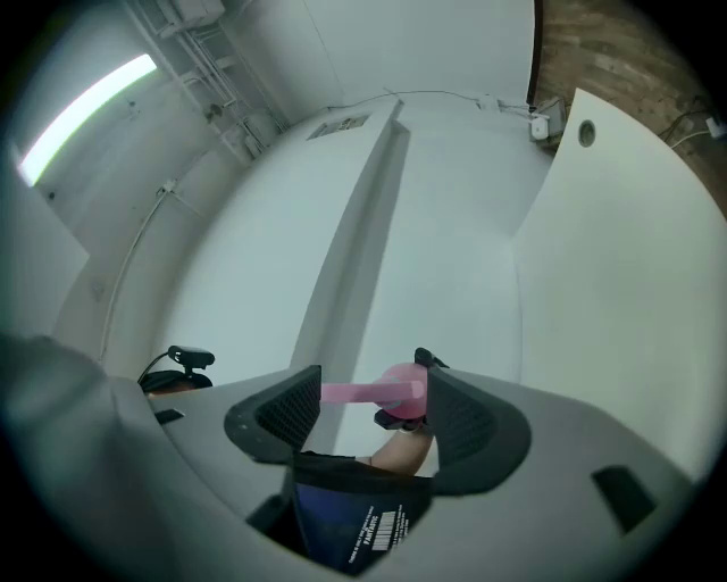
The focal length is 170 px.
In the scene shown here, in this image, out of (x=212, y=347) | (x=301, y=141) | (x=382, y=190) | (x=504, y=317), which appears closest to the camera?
(x=504, y=317)

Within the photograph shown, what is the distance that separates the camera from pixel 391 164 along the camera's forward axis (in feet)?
3.349

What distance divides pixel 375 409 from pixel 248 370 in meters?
0.488

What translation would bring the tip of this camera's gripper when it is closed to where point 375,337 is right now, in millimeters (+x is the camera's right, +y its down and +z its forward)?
(30, 139, 525)

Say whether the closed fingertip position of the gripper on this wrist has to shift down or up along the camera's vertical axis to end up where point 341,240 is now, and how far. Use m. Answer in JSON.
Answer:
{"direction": "up", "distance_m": 0.242}

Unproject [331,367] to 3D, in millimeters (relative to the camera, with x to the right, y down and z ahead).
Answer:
(-150, 320, 630)

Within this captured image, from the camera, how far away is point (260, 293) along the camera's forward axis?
64.7 centimetres

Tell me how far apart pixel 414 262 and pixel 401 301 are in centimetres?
17.9

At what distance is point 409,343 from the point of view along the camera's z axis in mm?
587

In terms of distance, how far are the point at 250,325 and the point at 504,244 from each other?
3.603 ft

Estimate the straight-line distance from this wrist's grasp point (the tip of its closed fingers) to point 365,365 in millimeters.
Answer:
550

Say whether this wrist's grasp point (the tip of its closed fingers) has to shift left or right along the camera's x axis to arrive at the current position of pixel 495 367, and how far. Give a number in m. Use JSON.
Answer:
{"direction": "right", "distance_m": 0.425}

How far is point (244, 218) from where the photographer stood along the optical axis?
3.128 feet

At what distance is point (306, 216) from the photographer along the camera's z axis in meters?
0.751

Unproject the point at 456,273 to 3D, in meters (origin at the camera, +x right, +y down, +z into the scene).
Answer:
(0.337, -0.048, 0.632)

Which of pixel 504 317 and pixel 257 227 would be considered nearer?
pixel 504 317

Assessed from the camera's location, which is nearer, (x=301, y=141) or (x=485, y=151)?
(x=485, y=151)

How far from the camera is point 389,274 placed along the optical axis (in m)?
0.715

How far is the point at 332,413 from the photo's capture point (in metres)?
0.560

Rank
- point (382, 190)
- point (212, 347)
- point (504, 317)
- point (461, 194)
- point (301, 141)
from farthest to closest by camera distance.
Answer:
point (301, 141)
point (382, 190)
point (461, 194)
point (212, 347)
point (504, 317)

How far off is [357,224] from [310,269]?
363mm

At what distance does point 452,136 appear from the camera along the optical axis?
1001 millimetres

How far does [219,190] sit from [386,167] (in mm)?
1674

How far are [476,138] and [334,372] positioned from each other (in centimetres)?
174.8

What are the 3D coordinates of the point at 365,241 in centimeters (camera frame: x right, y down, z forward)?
(-2.0, -21.3, 81.5)

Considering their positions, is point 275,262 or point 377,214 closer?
point 275,262

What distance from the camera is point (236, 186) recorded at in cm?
131.2
